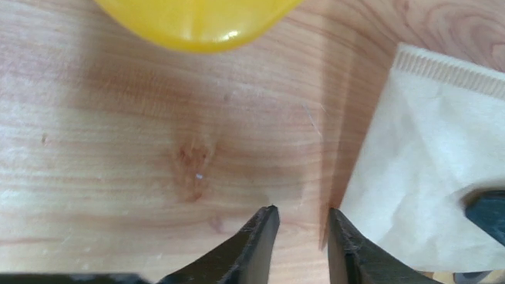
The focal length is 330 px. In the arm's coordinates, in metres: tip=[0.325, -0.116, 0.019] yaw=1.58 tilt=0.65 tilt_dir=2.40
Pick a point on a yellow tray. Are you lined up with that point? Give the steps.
Yellow tray: pixel (194, 18)
Where the gripper would land, going straight down: (286, 200)
Error right in the picture ≈ -0.048 m
Error up in the picture ≈ 0.078 m
Picture right, in the arm's axes = (cos(yaw), sin(yaw)) = (cos(1.58), sin(1.58)) = (-0.009, 1.000)
Picture up, in the arm's axes = (-sin(yaw), cos(yaw)) = (-1.000, -0.009)
Move = error right × picture right + error up × picture up = -0.048 × (-0.009, 1.000) + 0.078 × (-1.000, -0.009) = (-0.078, -0.049) m
Target = tip + move = (0.325, -0.116) + (-0.078, -0.049) = (0.247, -0.165) m
Distance to move = √((-0.078)² + (-0.049)²) = 0.092 m
Lined up (within 0.02 m)? 0.092 ≥ 0.02, so no
